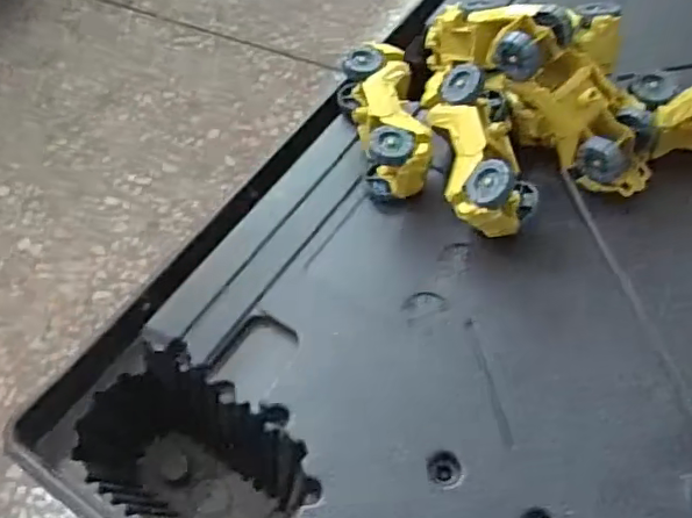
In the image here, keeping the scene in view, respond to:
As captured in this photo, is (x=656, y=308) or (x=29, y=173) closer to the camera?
(x=656, y=308)

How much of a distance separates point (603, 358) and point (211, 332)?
0.304 metres

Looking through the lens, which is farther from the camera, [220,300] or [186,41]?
[186,41]

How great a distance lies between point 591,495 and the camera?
1.431 ft

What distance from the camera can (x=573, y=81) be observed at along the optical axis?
55.8 cm

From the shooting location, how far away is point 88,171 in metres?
0.814

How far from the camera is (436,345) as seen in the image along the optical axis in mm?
514

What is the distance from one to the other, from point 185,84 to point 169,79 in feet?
0.086

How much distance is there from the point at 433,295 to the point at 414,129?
5.75 inches

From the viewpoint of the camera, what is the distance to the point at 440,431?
47.7 cm

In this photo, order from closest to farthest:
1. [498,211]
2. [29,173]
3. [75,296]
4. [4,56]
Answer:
[498,211]
[75,296]
[29,173]
[4,56]

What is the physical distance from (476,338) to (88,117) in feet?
2.051

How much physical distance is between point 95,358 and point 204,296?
10.1 cm

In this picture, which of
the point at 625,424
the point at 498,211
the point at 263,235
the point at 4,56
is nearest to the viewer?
the point at 625,424

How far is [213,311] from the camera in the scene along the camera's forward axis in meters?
0.546

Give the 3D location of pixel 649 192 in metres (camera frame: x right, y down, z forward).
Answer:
(0.275, -0.061, 0.604)

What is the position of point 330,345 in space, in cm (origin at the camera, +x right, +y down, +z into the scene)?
(-1.2, 6.8, 51.8)

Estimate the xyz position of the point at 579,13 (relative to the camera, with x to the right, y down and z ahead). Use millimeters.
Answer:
(197, -207, 560)

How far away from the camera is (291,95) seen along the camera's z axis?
0.866m

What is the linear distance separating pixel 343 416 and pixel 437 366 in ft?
0.270

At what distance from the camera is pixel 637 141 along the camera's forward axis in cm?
55.6

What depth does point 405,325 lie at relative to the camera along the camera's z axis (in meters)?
0.525

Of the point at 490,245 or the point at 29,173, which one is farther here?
the point at 29,173
